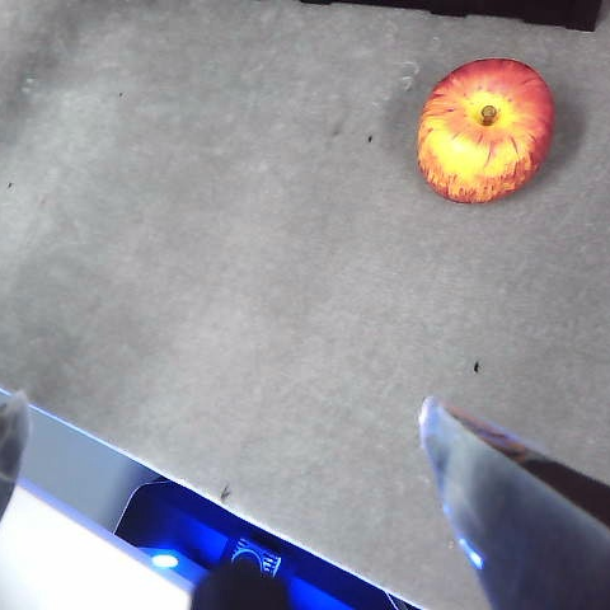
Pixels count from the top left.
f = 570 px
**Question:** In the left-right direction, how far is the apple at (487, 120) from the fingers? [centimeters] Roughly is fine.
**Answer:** right by 13 centimeters

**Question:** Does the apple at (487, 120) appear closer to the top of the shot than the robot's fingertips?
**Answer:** yes

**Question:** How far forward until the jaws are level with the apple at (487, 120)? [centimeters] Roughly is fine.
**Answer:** around 20 centimeters

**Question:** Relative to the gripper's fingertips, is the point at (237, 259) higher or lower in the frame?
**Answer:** higher

